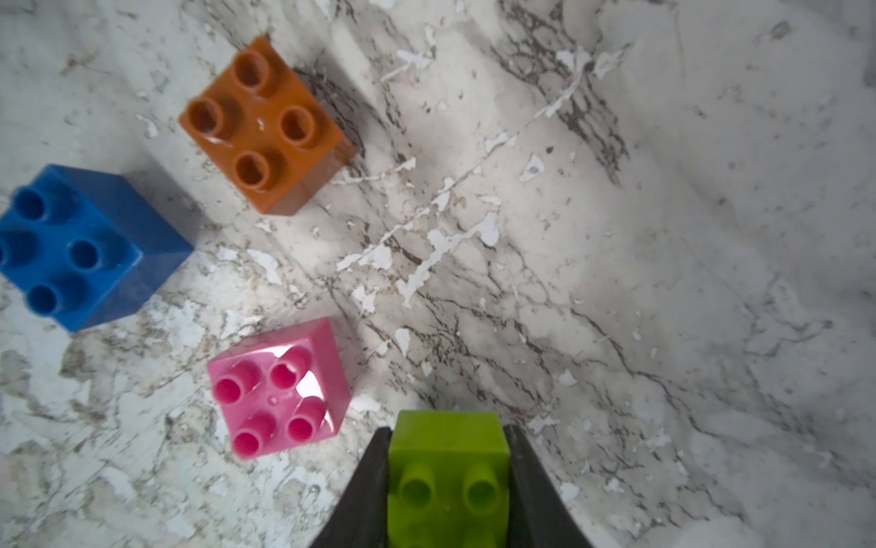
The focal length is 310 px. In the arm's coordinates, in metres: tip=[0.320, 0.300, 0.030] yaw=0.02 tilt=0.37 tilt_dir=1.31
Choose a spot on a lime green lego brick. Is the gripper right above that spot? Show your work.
Lime green lego brick: at (447, 455)
Going straight down, the gripper lands at: (442, 448)
Error right in the image ~ -0.001 m
Error up in the image ~ 0.012 m, after correcting for the viewing angle (in raw pixels, the point is below the landing spot)
Image right, in the arm's axes = (cos(yaw), sin(yaw)) = (cos(0.02), sin(0.02)) = (1.000, 0.020)
Image up, in the arm's axes = (-sin(yaw), cos(yaw)) = (-0.020, 1.000)
Move = error right * image right + error up * image up = -0.001 * (1.000, 0.020) + 0.012 * (-0.020, 1.000) = (-0.001, 0.012) m
New position = tip + move = (0.320, 0.300) + (-0.001, 0.012) = (0.319, 0.312) m
Length of the move = sqrt((-0.001)**2 + 0.012**2) = 0.012 m
Lined up (within 0.02 m)? 0.012 < 0.02, so yes
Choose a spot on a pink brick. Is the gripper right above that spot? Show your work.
Pink brick: at (279, 386)
Going straight down, the gripper lands at: (442, 448)
Error right in the image ~ -0.047 m
Error up in the image ~ 0.021 m
Image right, in the arm's axes = (cos(yaw), sin(yaw)) = (cos(0.02), sin(0.02)) = (1.000, 0.020)
Image up, in the arm's axes = (-sin(yaw), cos(yaw)) = (-0.020, 1.000)
Move = error right * image right + error up * image up = -0.047 * (1.000, 0.020) + 0.021 * (-0.020, 1.000) = (-0.047, 0.020) m
New position = tip + move = (0.320, 0.300) + (-0.047, 0.020) = (0.273, 0.320) m
Length of the move = sqrt((-0.047)**2 + 0.020**2) = 0.051 m
Lined up (within 0.02 m)? 0.051 >= 0.02, so no
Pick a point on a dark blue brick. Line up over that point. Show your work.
Dark blue brick: at (80, 247)
Going straight down, the gripper lands at: (442, 448)
Error right in the image ~ -0.096 m
Error up in the image ~ 0.058 m
Image right, in the arm's axes = (cos(yaw), sin(yaw)) = (cos(0.02), sin(0.02)) = (1.000, 0.020)
Image up, in the arm's axes = (-sin(yaw), cos(yaw)) = (-0.020, 1.000)
Move = error right * image right + error up * image up = -0.096 * (1.000, 0.020) + 0.058 * (-0.020, 1.000) = (-0.097, 0.056) m
New position = tip + move = (0.320, 0.300) + (-0.097, 0.056) = (0.223, 0.356) m
Length of the move = sqrt((-0.097)**2 + 0.056**2) = 0.112 m
Lined up before moving (within 0.02 m)? 0.112 >= 0.02, so no
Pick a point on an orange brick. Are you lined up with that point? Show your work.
Orange brick: at (265, 126)
Going straight down, the gripper lands at: (442, 448)
Error right in the image ~ -0.048 m
Error up in the image ~ 0.088 m
Image right, in the arm's axes = (cos(yaw), sin(yaw)) = (cos(0.02), sin(0.02)) = (1.000, 0.020)
Image up, in the arm's axes = (-sin(yaw), cos(yaw)) = (-0.020, 1.000)
Move = error right * image right + error up * image up = -0.048 * (1.000, 0.020) + 0.088 * (-0.020, 1.000) = (-0.050, 0.087) m
New position = tip + move = (0.320, 0.300) + (-0.050, 0.087) = (0.270, 0.387) m
Length of the move = sqrt((-0.050)**2 + 0.087**2) = 0.100 m
Lined up (within 0.02 m)? 0.100 >= 0.02, so no
